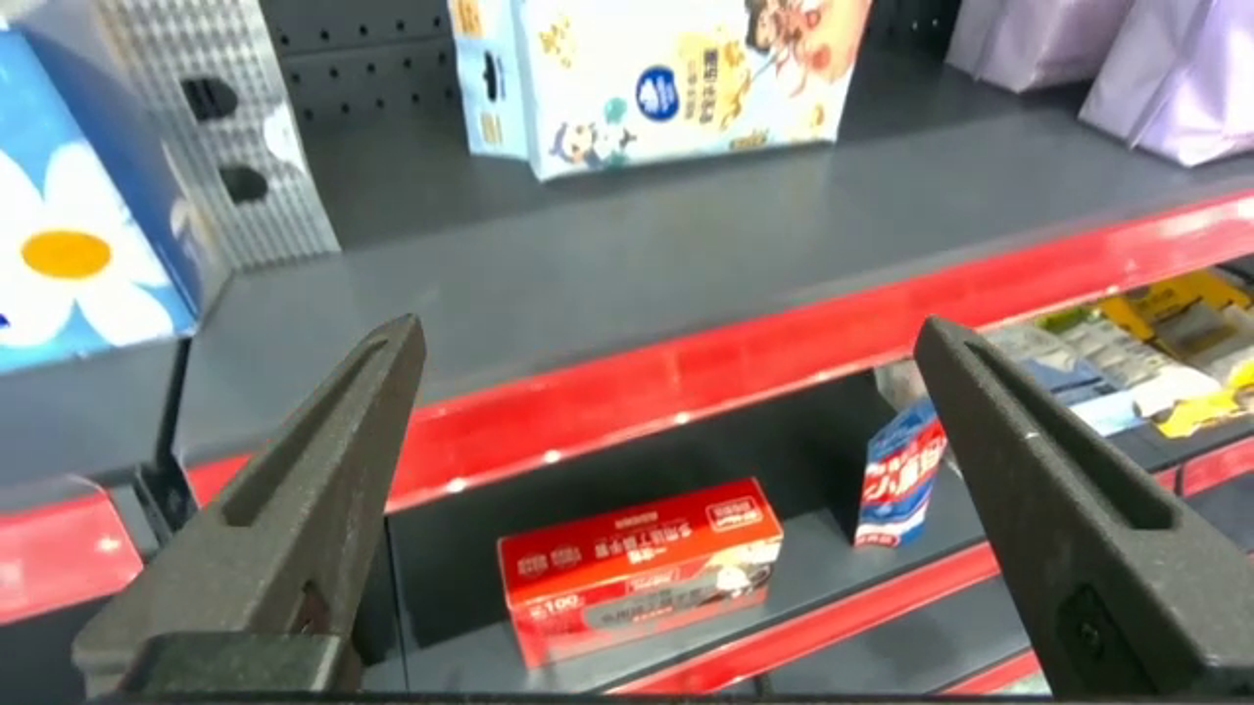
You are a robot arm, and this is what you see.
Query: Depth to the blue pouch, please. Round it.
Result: Around 62cm.
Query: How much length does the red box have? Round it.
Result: Around 24cm.
